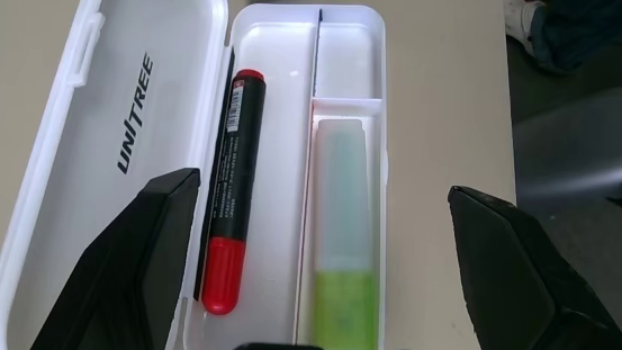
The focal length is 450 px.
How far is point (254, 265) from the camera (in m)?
0.214
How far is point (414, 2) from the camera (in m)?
0.267
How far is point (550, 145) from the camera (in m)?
0.393
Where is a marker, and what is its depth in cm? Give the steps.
Location: (239, 158)
Edge pixels: (217, 314), (249, 70)
Size in pixels = sqrt((249 - 217)^2 + (314 - 70)^2) = 246 px
Real size ≈ 12.6 cm
Distance = focal length * real size / size in pixels = 450 * 12.6 / 246 = 23.0 cm
